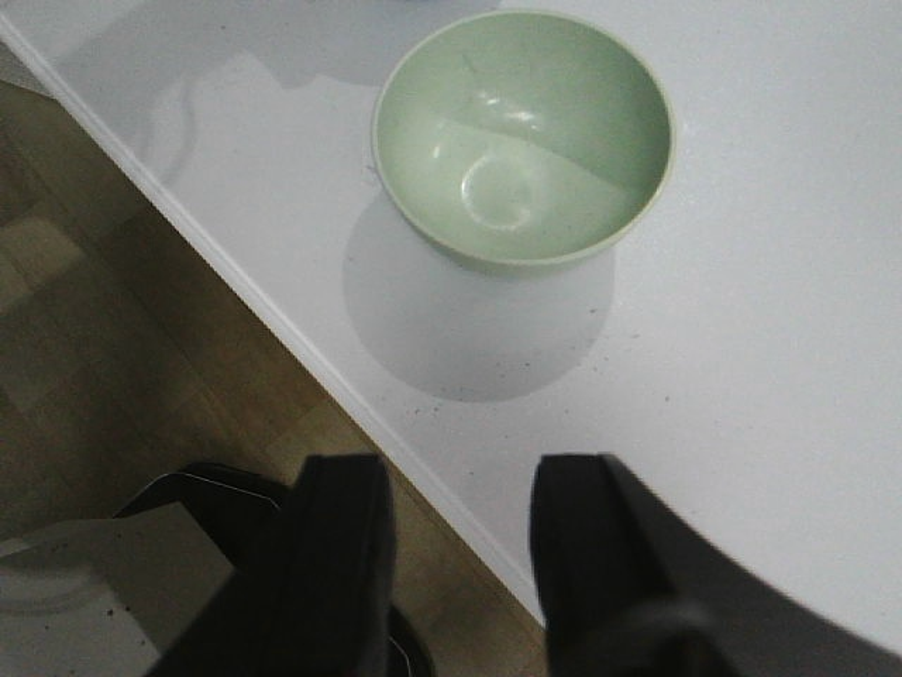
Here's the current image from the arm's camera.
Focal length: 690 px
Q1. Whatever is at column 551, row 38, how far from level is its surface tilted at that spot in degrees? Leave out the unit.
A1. 75

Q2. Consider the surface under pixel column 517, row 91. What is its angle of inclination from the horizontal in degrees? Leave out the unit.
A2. 44

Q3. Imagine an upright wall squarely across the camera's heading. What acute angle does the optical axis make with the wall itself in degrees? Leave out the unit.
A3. 20

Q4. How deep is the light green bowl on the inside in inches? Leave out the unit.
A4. 2

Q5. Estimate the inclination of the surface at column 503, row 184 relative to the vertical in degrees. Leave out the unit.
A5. 87

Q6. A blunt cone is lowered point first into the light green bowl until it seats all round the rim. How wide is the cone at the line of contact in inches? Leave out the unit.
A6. 5

